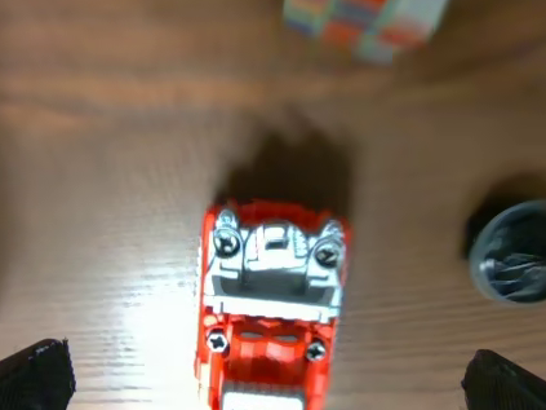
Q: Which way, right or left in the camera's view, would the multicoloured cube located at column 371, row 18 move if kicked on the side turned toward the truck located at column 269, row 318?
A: right
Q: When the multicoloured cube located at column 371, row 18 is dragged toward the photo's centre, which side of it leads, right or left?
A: left
